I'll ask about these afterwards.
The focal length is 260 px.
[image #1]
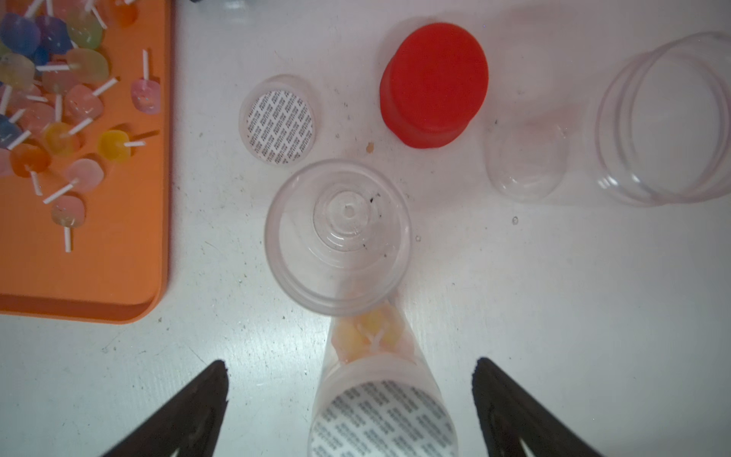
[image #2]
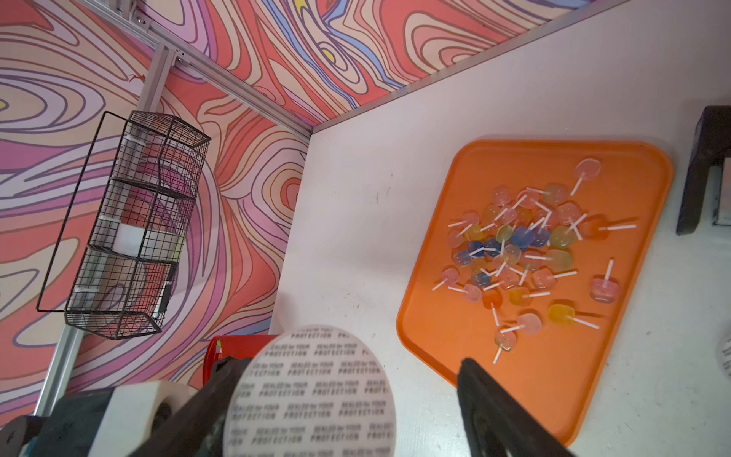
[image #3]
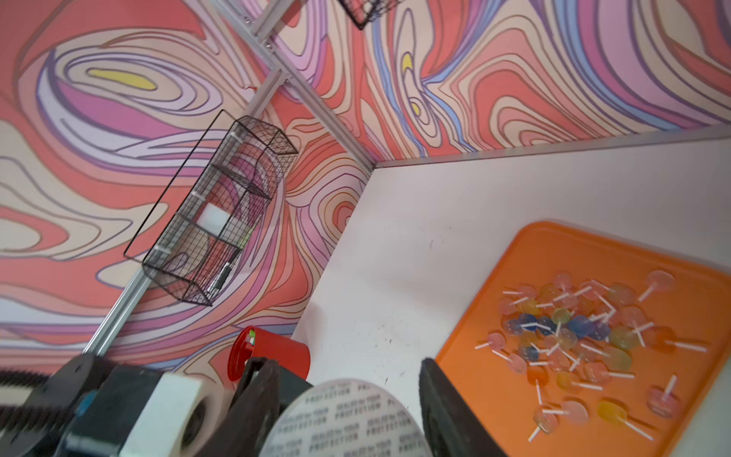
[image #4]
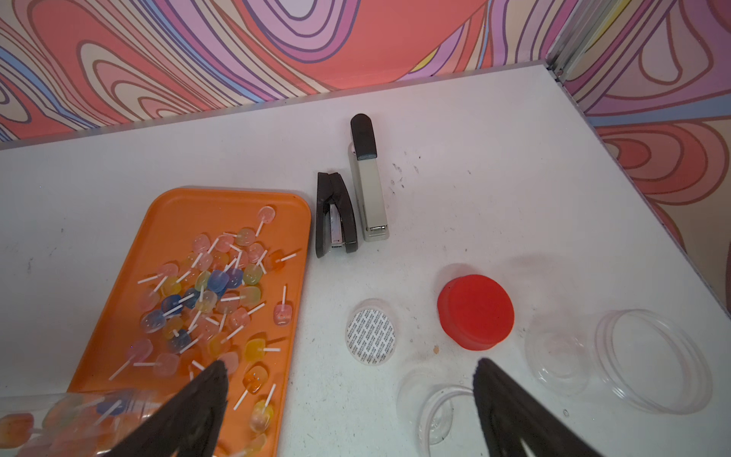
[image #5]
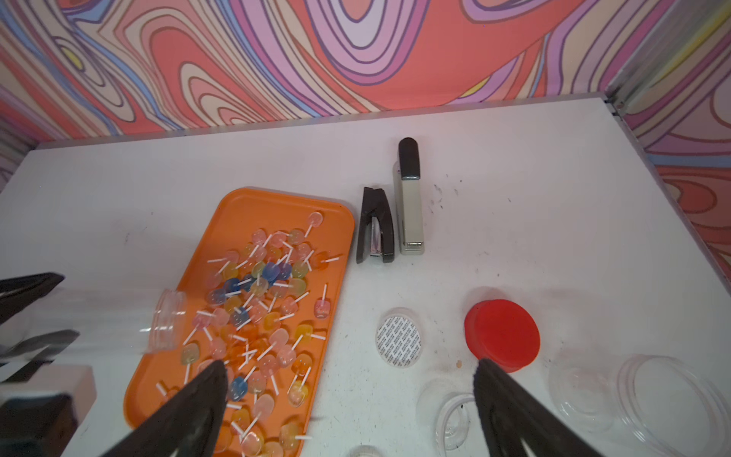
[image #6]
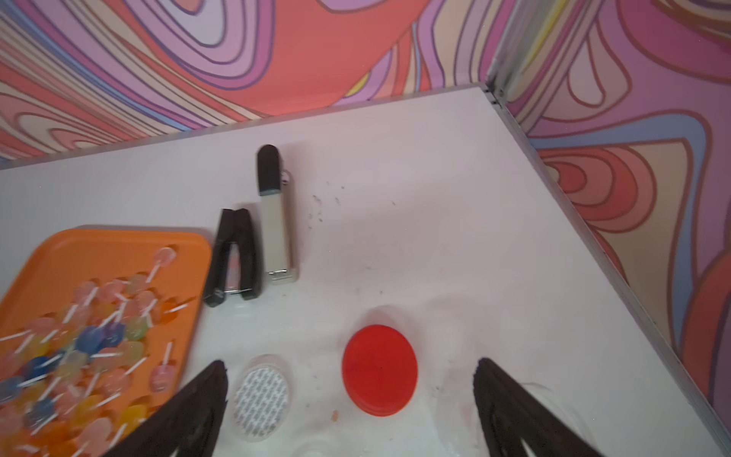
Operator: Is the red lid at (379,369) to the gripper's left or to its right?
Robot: Easy: right.
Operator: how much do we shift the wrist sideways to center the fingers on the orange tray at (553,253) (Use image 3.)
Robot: Probably 300 millimeters to the right.
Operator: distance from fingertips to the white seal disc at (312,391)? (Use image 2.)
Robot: Looks like 19 millimeters.
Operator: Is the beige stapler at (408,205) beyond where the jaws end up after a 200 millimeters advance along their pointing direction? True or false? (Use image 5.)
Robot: True
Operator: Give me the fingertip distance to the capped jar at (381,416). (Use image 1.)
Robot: 16 millimeters in a straight line.
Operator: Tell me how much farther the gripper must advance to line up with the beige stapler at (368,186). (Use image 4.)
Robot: About 234 millimeters.
